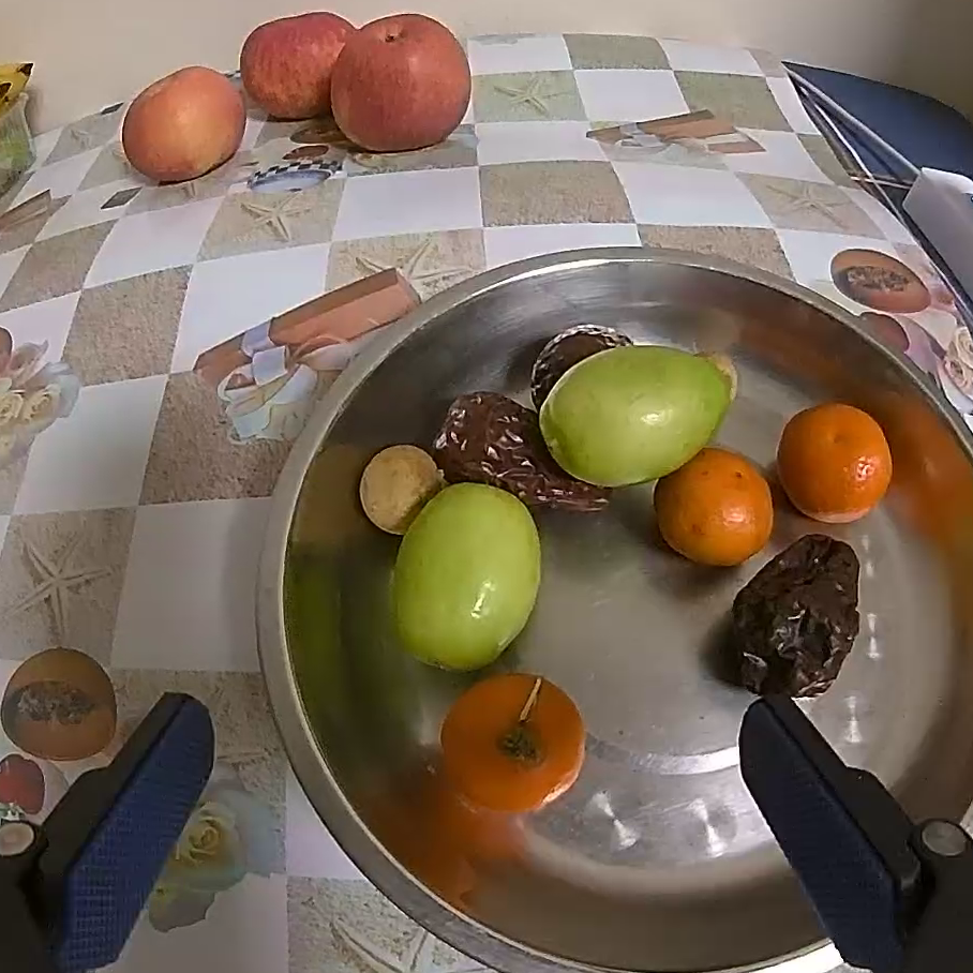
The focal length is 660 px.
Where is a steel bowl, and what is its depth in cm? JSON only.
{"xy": [649, 884], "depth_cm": 15.4}
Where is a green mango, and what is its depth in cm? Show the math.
Position in the image: (465, 580)
Endpoints: (440, 667), (492, 488)
Size in the image = √((492 - 440)² + (667 - 488)²) = 186 px
True size ≈ 4.9 cm
Depth = focal length × true size / size in the image = 660 × 4.9 / 186 = 17.4 cm
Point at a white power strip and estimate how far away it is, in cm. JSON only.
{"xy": [954, 211], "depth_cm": 24.9}
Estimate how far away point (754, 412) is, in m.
0.221
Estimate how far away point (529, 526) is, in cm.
17.7
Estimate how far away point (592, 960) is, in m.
0.123
